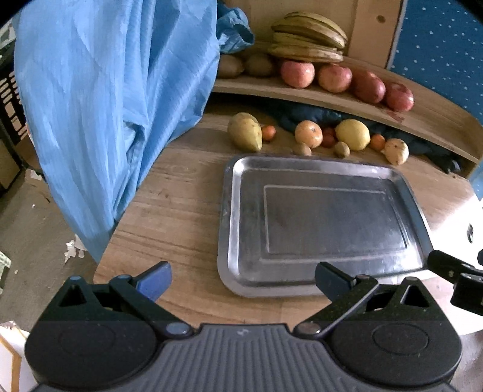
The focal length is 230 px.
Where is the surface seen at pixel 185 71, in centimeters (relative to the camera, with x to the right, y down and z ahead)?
(-9.2, -21.0, 29.7)

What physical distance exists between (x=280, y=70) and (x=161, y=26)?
222mm

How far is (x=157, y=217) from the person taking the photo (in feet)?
0.865

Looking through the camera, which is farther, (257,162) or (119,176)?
(257,162)

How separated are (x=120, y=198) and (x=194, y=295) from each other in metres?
0.165

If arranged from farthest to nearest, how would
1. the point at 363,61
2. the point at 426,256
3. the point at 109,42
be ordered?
the point at 363,61 → the point at 426,256 → the point at 109,42

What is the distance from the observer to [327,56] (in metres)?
0.298

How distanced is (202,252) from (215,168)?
13.3 centimetres

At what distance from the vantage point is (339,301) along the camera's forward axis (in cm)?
7.1

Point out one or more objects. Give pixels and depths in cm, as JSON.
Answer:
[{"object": "lemon", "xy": [352, 134], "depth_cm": 32.9}, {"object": "wooden shelf", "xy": [392, 120], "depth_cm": 32.2}, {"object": "empty steel tray", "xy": [229, 211], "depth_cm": 25.7}, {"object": "blue cloth", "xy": [105, 105], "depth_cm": 18.8}, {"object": "pear", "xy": [245, 132], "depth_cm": 31.5}, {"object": "pale speckled fruit", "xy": [395, 151], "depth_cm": 31.4}]

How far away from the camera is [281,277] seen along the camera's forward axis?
222 millimetres

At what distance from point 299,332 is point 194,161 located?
1.004 feet

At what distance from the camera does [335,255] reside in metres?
0.236

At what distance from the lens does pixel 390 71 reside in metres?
0.325

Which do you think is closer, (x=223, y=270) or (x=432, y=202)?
(x=223, y=270)

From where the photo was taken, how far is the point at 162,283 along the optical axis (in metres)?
0.109

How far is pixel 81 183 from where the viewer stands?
0.224 meters

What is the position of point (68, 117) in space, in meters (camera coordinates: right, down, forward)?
(-0.202, -0.099, 0.180)
